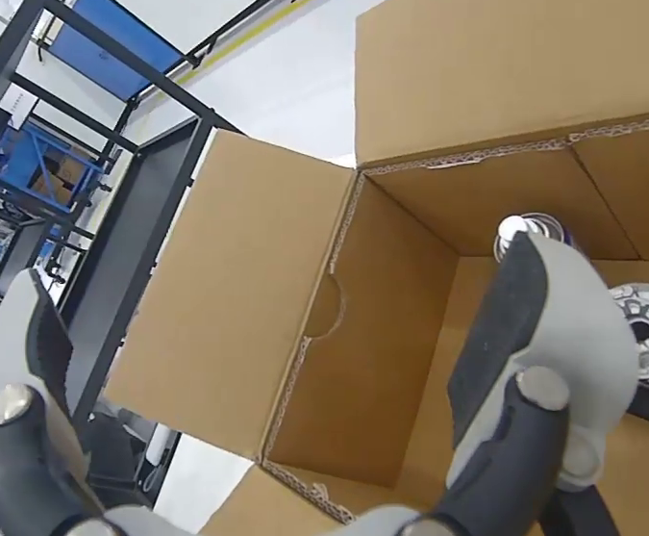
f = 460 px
[request] Need depth of the spot at pixel x=17, y=42 from the camera.
[a] 131.0 centimetres
[b] 62.3 centimetres
[reply] b
[request] Find the depth of the spot at pixel x=4, y=397.
[a] 13.0 centimetres
[b] 21.9 centimetres
[c] 7.7 centimetres
[reply] c
[request] How much distance separates the camera from the spot at pixel x=552, y=439?
[a] 15.9 centimetres
[b] 3.6 centimetres
[c] 7.6 centimetres
[d] 1.7 centimetres
[reply] c
[request] Is the distance from the camera to the spot at pixel x=383, y=274 greater than the distance to the spot at pixel x=604, y=361?
[a] No
[b] Yes
[reply] b
[request] At what distance from the camera does the spot at pixel x=62, y=487 appear?
[a] 35.9 centimetres
[b] 6.9 centimetres
[c] 20.7 centimetres
[d] 11.9 centimetres
[reply] b
[request] Tell me how far into the scene the spot at pixel x=554, y=478 sits, measured from the camera.
[a] 4.1 centimetres
[b] 7.4 centimetres
[reply] b
[request] So how far is the spot at pixel x=552, y=439 from the spot at pixel x=62, y=487?
[a] 0.9 centimetres
[b] 7.4 centimetres
[c] 1.8 centimetres
[d] 3.7 centimetres
[reply] b
